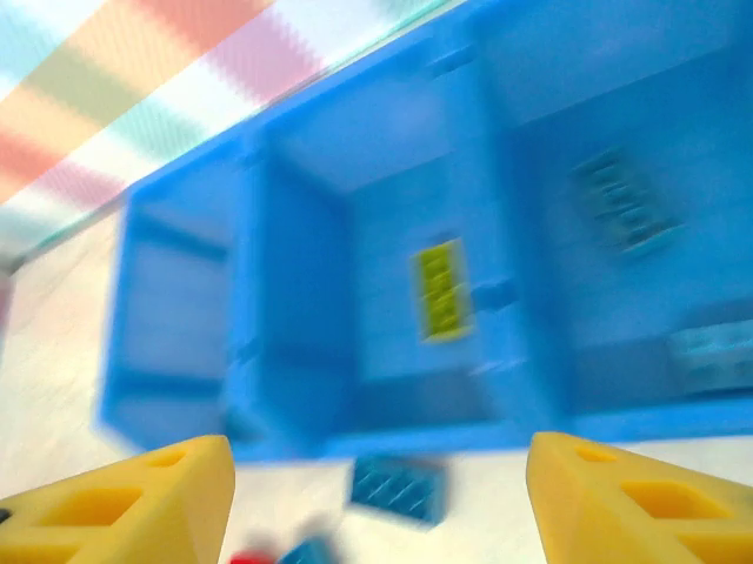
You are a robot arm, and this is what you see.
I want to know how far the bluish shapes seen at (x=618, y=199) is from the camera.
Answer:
Roughly 28.9 centimeters.
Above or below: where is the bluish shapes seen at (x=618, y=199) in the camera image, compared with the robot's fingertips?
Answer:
In the camera image, the bluish shapes seen at (x=618, y=199) is above the robot's fingertips.
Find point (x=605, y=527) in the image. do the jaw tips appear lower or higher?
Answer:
In the image, the jaw tips appear higher than point (x=605, y=527).
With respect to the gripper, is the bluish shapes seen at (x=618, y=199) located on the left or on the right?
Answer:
Confirmed: right.
